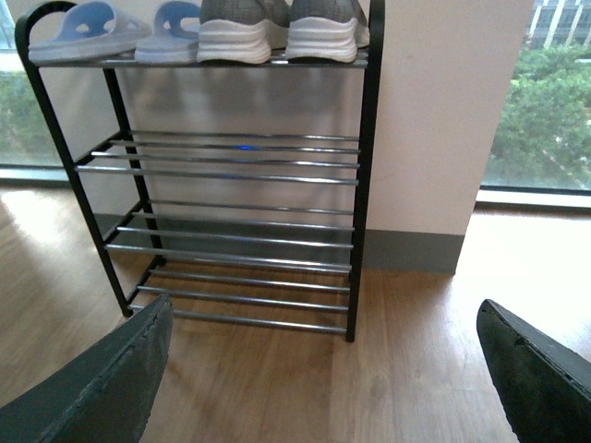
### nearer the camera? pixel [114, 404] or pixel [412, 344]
Between pixel [114, 404] and pixel [412, 344], the lens is nearest to pixel [114, 404].

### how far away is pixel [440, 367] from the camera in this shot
As far as I can tell, pixel [440, 367] is 67.2 centimetres from the camera.

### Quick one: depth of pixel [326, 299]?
Measured from the camera, pixel [326, 299] is 83.3 centimetres away.

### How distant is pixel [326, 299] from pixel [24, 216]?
distance from pixel [24, 216] to pixel [326, 299] is roughly 110.1 centimetres

